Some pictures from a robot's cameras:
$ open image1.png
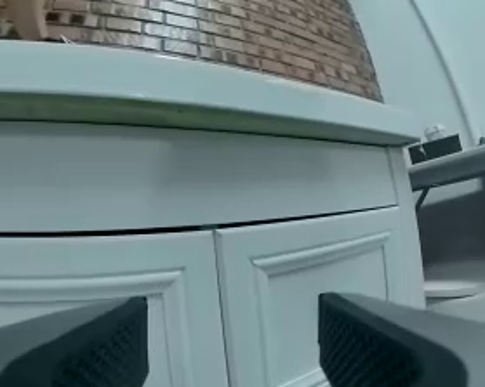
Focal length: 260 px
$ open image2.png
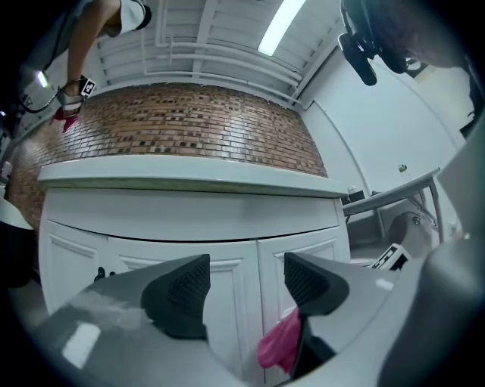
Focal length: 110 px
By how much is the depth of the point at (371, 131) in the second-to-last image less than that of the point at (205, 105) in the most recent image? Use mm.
627 mm
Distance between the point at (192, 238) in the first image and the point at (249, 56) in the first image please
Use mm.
839 mm
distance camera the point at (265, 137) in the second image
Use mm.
1010 mm
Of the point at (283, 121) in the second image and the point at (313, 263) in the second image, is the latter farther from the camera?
no
